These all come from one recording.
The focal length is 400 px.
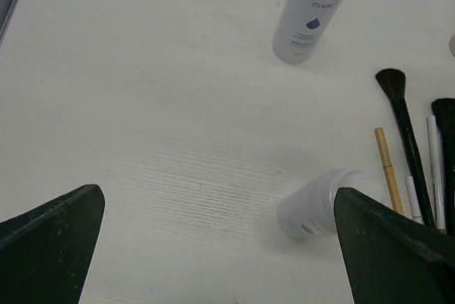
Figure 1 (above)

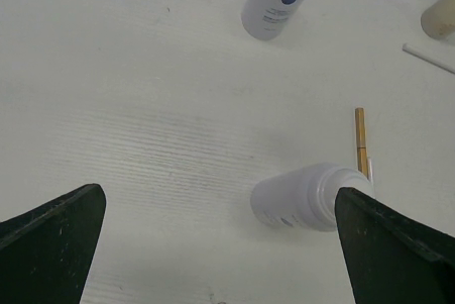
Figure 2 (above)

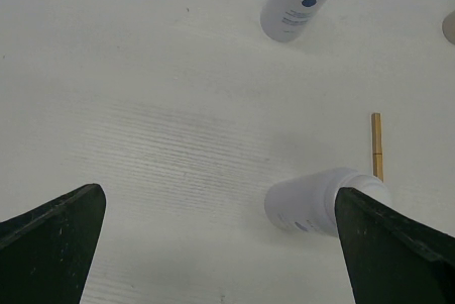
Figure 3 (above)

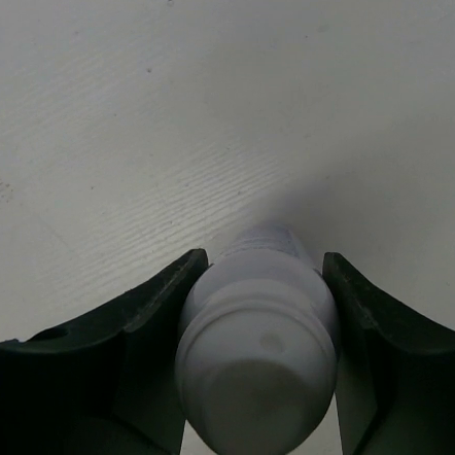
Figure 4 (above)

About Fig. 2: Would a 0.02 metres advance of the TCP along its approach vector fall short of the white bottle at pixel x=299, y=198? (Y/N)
Y

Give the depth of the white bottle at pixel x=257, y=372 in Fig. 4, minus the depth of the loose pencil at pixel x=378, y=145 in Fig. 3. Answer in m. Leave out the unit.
-0.296

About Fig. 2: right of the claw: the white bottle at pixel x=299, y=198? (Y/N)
Y

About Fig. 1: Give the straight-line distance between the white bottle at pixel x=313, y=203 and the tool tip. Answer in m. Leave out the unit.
0.123

